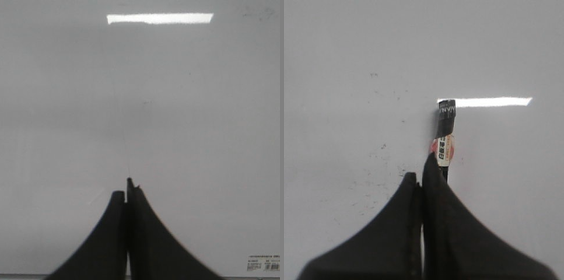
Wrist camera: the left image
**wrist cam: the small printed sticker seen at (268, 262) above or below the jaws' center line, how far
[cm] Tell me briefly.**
The small printed sticker seen at (268, 262) is 22.2 cm down.

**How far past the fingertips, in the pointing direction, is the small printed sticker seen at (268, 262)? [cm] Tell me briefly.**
20.0 cm from the fingertips.

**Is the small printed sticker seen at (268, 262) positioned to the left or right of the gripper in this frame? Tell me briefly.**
My answer: right.

